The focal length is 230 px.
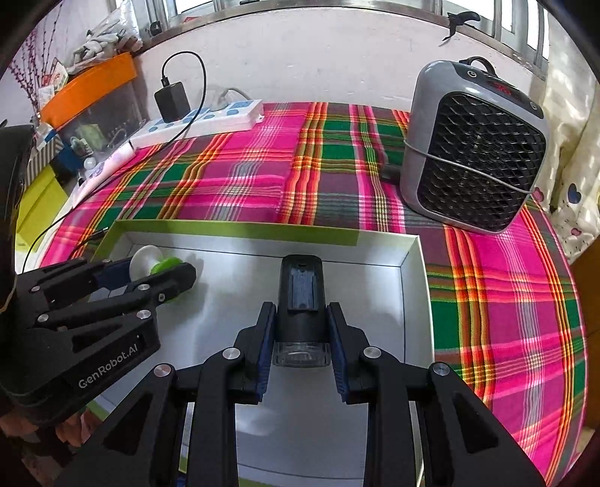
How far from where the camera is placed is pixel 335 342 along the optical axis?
8.5 centimetres

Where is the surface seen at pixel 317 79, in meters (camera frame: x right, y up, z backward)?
(0.037, 0.329, -0.352)

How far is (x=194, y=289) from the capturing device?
0.15 m

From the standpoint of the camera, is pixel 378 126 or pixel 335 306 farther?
pixel 378 126

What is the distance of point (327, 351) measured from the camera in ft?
0.33

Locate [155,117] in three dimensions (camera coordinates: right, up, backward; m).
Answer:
(-0.372, 0.349, -0.440)

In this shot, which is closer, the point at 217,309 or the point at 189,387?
the point at 189,387

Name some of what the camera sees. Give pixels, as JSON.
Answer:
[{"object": "barred window", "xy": [337, 5]}]

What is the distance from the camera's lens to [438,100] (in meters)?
0.10

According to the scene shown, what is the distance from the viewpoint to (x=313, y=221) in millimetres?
180

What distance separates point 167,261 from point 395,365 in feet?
0.46

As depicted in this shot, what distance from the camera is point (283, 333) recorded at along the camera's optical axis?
10.3 cm

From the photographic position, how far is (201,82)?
36.9cm

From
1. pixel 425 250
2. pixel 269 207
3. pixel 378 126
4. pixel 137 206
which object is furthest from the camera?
pixel 378 126

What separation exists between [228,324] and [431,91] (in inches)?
7.75

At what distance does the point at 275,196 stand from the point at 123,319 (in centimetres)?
15.9

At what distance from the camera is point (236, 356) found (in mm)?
73

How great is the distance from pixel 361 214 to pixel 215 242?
0.380 ft
